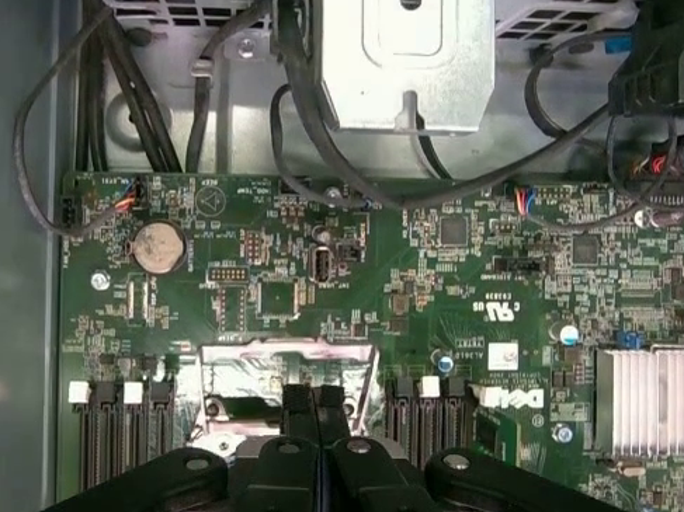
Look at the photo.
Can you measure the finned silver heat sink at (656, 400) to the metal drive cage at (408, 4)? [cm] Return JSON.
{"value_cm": 19.9}

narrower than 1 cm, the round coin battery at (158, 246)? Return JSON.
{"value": false}

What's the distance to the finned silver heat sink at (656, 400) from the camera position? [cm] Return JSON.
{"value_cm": 22.9}

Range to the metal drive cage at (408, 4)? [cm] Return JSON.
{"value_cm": 15.4}

